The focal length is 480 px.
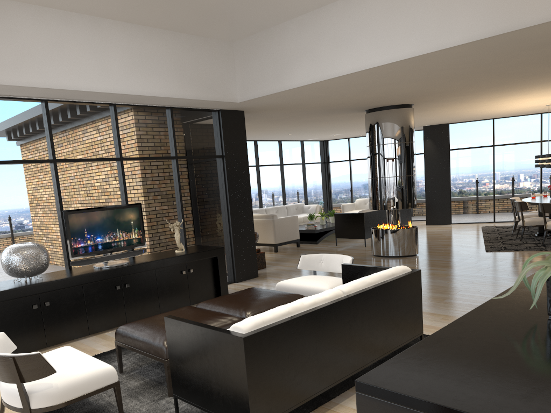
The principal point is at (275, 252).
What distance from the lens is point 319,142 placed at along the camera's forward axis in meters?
15.3

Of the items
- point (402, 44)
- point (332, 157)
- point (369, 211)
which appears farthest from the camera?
point (332, 157)

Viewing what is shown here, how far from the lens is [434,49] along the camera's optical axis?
186 inches

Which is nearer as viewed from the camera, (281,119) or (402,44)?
(402,44)

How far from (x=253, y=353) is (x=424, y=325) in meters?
2.75

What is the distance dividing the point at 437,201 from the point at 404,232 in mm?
5069

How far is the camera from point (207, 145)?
7.27 metres

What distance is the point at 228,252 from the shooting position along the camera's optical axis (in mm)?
7678

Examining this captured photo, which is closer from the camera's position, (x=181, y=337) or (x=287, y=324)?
(x=287, y=324)

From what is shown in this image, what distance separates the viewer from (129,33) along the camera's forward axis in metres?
5.60

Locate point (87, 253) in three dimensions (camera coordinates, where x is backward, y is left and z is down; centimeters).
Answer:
(-553, 219, 2)

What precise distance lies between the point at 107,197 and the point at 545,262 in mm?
5572

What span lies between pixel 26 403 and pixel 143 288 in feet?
9.50

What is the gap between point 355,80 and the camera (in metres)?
5.91

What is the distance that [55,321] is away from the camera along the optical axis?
5106 mm

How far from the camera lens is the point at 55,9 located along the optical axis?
5.00 m

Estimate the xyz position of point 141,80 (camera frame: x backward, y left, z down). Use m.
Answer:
(-5.73, 1.62, -2.06)

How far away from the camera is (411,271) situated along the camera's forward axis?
4.01 meters

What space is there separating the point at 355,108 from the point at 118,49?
441 centimetres

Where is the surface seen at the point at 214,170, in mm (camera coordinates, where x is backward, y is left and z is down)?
(-7398, 943, -1275)

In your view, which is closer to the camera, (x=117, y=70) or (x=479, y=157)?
(x=117, y=70)

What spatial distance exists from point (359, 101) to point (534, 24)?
12.2 feet

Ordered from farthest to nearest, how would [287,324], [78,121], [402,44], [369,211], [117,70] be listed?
[369,211] → [78,121] → [117,70] → [402,44] → [287,324]
